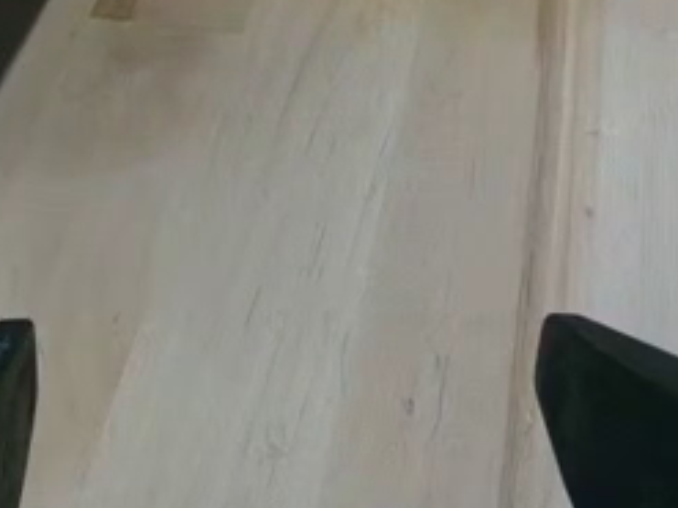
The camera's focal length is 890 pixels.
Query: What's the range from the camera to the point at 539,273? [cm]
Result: approx. 18.9 cm
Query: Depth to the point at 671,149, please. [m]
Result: approx. 0.204 m
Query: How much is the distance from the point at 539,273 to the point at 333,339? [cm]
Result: approx. 4.4 cm
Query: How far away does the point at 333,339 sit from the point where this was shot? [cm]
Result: approx. 18.2 cm
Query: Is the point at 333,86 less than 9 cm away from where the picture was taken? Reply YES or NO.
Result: NO
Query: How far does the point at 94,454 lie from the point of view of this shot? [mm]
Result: approx. 170 mm
